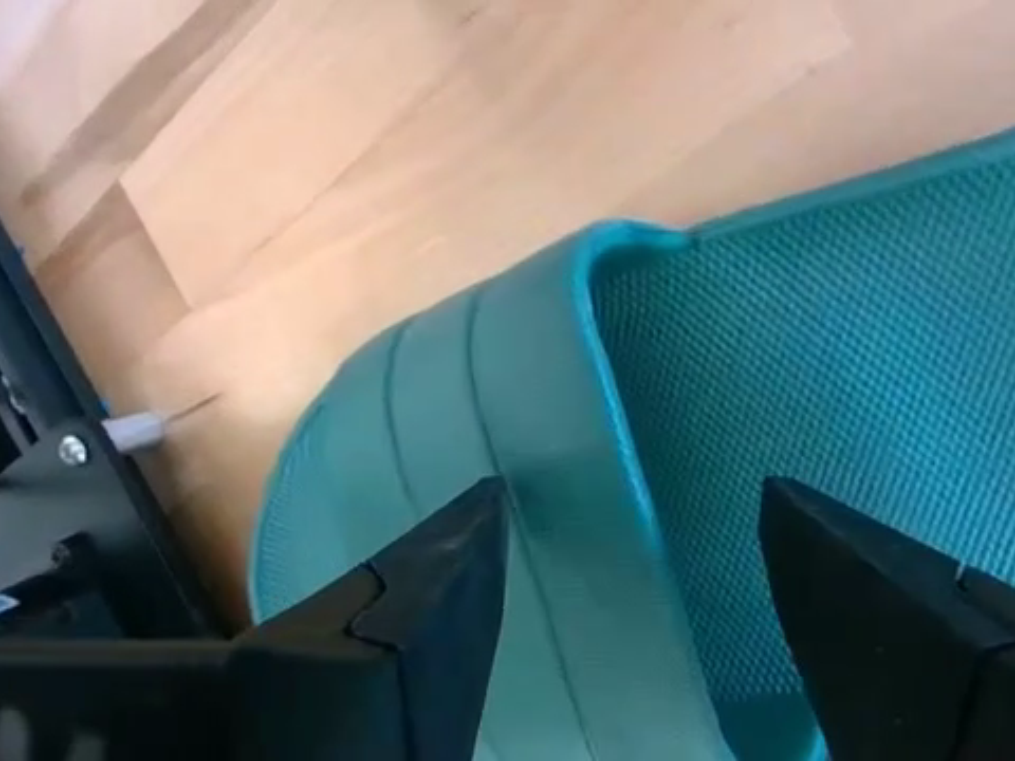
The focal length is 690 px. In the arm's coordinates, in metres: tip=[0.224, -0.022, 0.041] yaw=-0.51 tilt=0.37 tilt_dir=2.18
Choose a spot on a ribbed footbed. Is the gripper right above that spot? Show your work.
Ribbed footbed: at (973, 341)
Spot straight below the gripper: (619, 505)
Offset right in the picture: about 0.055 m
Offset up in the picture: about 0.025 m
Picture right, in the arm's axes = (cos(yaw), sin(yaw)) = (cos(-0.51), sin(-0.51)) = (0.873, -0.488)
Picture up, in the arm's axes = (-sin(yaw), cos(yaw)) = (0.488, 0.873)
Move = offset right * picture right + offset up * picture up = 0.055 * (0.873, -0.488) + 0.025 * (0.488, 0.873) = (0.060, -0.005) m
New position = tip + move = (0.224, -0.022) + (0.060, -0.005) = (0.284, -0.027) m
Length of the move = sqrt(0.060^2 + (-0.005)^2) = 0.060 m
Lined up (within 0.02 m)? 0.060 >= 0.02, so no
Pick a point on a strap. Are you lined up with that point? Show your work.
Strap: at (550, 552)
Spot straight below the gripper: (619, 505)
Offset right in the picture: about -0.008 m
Offset up in the picture: about -0.006 m
Picture right, in the arm's axes = (cos(yaw), sin(yaw)) = (cos(-0.51), sin(-0.51)) = (0.873, -0.488)
Picture up, in the arm's axes = (-sin(yaw), cos(yaw)) = (0.488, 0.873)
Move = offset right * picture right + offset up * picture up = -0.008 * (0.873, -0.488) + (-0.006) * (0.488, 0.873) = (-0.010, -0.001) m
New position = tip + move = (0.224, -0.022) + (-0.010, -0.001) = (0.214, -0.023) m
Length of the move = sqrt((-0.010)^2 + (-0.001)^2) = 0.010 m
Lined up (within 0.02 m)? 0.010 < 0.02, so yes
